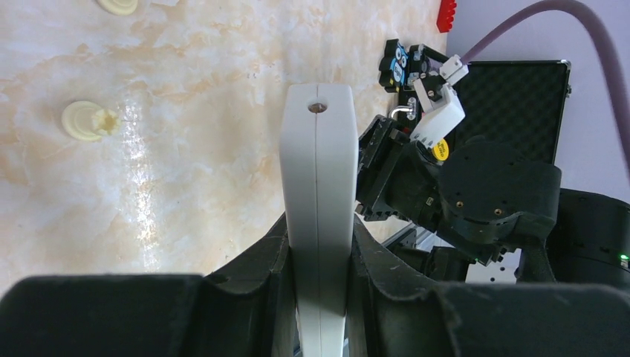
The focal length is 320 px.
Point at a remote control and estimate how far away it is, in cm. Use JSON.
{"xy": [319, 209], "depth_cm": 8.6}
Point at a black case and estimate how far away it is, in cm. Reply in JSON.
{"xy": [513, 82], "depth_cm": 65.8}
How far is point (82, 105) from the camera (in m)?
0.19
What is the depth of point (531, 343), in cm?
3.0
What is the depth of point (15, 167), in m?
0.17
